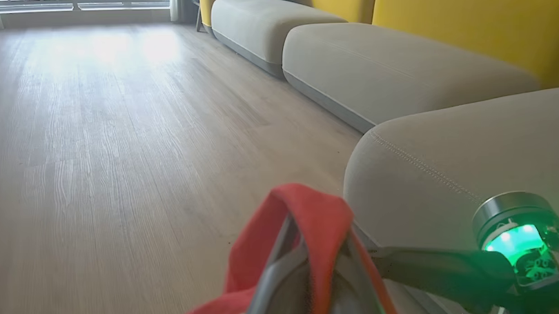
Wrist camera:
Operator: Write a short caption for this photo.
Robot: A gripper holds a piece of fabric above a wood-look floor beside a row of upholstered seating.
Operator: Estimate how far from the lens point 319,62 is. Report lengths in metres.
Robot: About 1.58 metres.
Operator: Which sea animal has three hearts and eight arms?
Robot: An octopus has three hearts and eight arms.
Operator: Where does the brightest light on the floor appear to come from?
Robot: The windows at the far end
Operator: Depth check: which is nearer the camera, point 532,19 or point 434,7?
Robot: Point 532,19.
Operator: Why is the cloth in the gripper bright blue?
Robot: The cloth in the gripper isn't blue; it's red.
